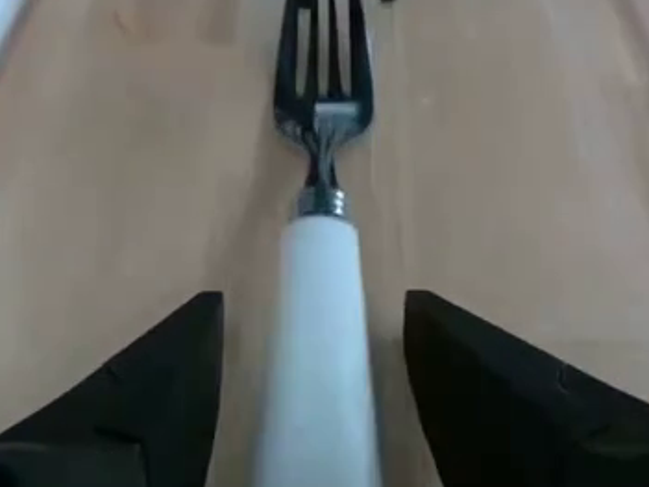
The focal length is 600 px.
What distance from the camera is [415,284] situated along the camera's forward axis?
0.121 meters

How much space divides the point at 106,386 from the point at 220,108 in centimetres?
9.1

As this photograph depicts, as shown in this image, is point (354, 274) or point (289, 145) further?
point (289, 145)

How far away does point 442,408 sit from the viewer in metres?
0.091

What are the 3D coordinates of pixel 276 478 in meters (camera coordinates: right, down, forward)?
(-0.007, 0.032, 0.084)

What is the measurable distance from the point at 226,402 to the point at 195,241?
1.38 inches

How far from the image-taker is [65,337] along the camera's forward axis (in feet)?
0.377

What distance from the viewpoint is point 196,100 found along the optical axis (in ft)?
0.480

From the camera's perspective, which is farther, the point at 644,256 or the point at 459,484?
the point at 644,256

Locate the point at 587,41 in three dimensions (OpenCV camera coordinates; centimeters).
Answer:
(6.6, -5.1, 15.5)

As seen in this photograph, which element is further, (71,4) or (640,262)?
(71,4)

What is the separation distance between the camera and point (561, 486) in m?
0.064

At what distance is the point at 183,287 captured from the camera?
12.1 cm

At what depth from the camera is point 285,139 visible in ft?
0.458

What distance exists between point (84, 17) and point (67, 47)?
0.012 metres

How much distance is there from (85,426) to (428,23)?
0.136 metres

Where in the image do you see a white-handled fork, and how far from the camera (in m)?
[317, 317], 0.096 m

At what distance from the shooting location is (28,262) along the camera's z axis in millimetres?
123
